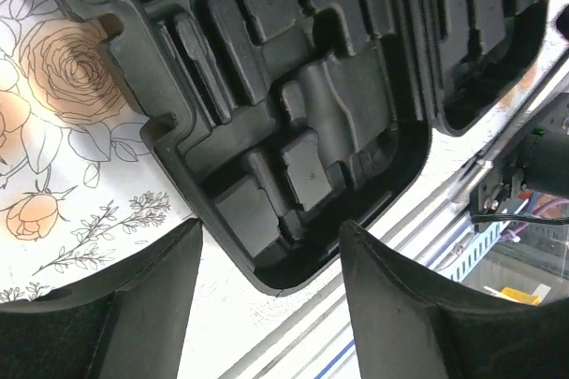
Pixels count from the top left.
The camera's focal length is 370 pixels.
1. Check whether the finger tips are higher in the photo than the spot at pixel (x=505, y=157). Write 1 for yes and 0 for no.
0.
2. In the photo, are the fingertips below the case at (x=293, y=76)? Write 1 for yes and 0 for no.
1.
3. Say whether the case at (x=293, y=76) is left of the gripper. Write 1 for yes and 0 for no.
0
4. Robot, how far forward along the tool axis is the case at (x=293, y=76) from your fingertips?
Roughly 6.3 centimetres ahead of the tips.
